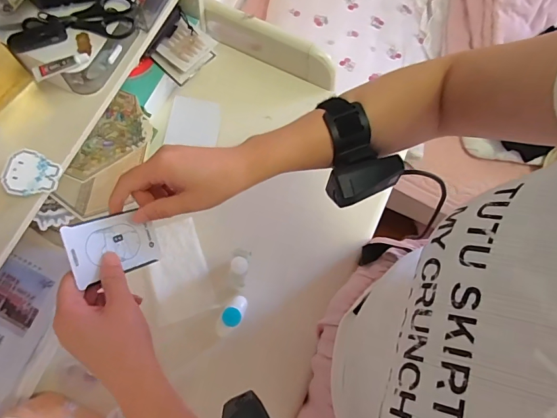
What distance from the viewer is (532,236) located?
8.60 inches

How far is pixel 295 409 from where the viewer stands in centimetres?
56.4

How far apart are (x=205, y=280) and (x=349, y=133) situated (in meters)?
0.348

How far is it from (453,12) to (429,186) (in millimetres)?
421

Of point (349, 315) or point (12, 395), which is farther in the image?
point (12, 395)

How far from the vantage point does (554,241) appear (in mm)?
210

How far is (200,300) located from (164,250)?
0.313 feet

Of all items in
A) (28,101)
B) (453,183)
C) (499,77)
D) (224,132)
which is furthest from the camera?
(453,183)

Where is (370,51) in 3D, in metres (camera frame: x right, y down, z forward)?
(0.216, -0.376, 0.958)

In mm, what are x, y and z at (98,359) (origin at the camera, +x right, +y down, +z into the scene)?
(-132, 110, 276)

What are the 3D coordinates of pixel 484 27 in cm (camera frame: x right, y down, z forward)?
(48.4, -42.8, 97.1)

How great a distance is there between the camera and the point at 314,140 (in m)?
0.364

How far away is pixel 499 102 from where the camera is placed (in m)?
0.328

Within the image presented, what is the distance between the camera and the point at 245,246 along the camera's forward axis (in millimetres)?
624

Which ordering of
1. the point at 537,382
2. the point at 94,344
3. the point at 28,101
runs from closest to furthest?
the point at 537,382
the point at 94,344
the point at 28,101

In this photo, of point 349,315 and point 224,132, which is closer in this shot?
point 349,315

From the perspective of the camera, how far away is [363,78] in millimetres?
933

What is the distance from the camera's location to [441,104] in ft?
1.166

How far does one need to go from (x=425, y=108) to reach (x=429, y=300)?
18.4 centimetres

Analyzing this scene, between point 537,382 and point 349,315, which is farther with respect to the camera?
point 349,315

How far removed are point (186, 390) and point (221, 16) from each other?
0.596m

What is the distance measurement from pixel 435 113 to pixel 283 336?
394mm

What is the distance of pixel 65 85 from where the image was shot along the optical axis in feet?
1.639
